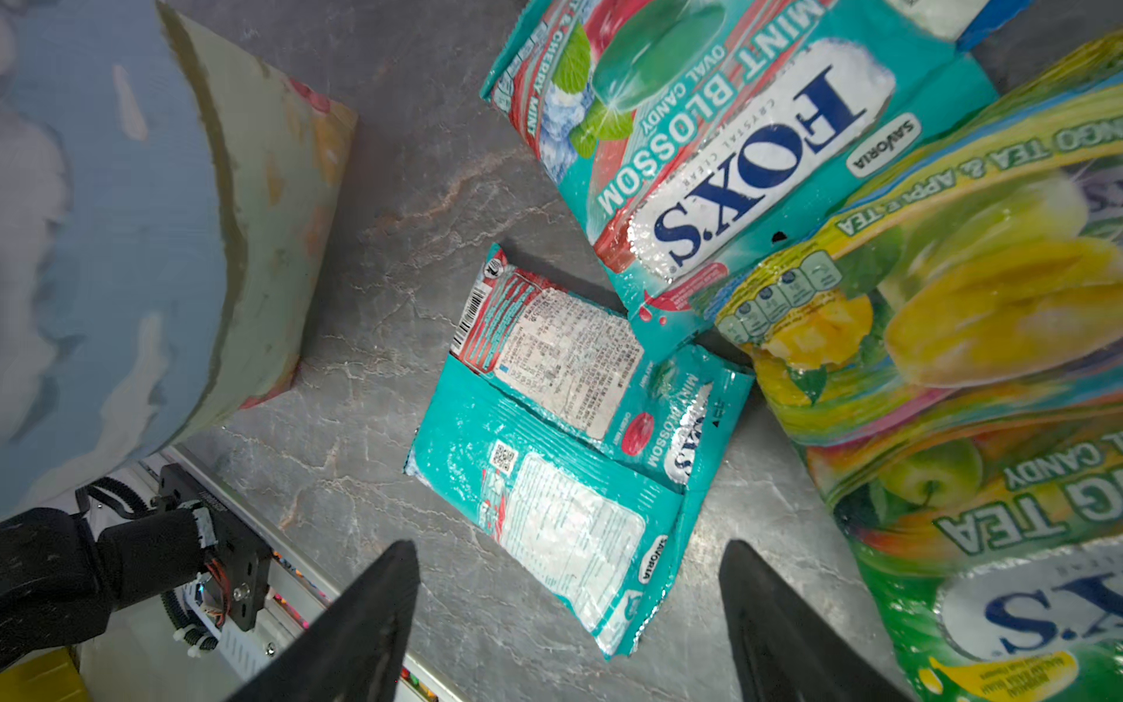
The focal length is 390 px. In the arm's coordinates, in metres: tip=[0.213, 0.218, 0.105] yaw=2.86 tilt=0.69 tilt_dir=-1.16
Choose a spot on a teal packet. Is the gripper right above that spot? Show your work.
Teal packet: at (590, 518)
Going straight down, the gripper lands at: (651, 482)
Gap right in the picture: about -0.023 m
Gap up in the picture: about -0.015 m
Picture right, in the arm's axes = (cos(yaw), sin(yaw)) = (cos(2.86), sin(2.86)) = (-0.961, 0.278)
Picture up, in the arm's axes = (-sin(yaw), cos(yaw)) = (-0.278, -0.961)
Move = gap right * picture right + gap up * picture up = -0.023 * (-0.961, 0.278) + (-0.015) * (-0.278, -0.961) = (0.026, 0.008) m
Target = tip + move = (0.213, 0.218) + (0.026, 0.008) = (0.239, 0.226) m
Distance to move = sqrt(0.026^2 + 0.008^2) = 0.027 m
Lined up (within 0.02 m)? 0.027 >= 0.02, so no
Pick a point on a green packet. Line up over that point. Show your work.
Green packet: at (930, 330)
Going straight down, the gripper lands at: (651, 482)
Gap right in the picture: about 0.085 m
Gap up in the picture: about 0.055 m
Picture right, in the arm's axes = (cos(yaw), sin(yaw)) = (cos(2.86), sin(2.86)) = (-0.961, 0.278)
Picture up, in the arm's axes = (-sin(yaw), cos(yaw)) = (-0.278, -0.961)
Move = gap right * picture right + gap up * picture up = 0.085 * (-0.961, 0.278) + 0.055 * (-0.278, -0.961) = (-0.097, -0.029) m
Target = tip + move = (0.213, 0.218) + (-0.097, -0.029) = (0.116, 0.189) m
Distance to move = sqrt((-0.097)^2 + (-0.029)^2) = 0.101 m
Lined up to begin with (within 0.02 m)? 0.101 >= 0.02, so no
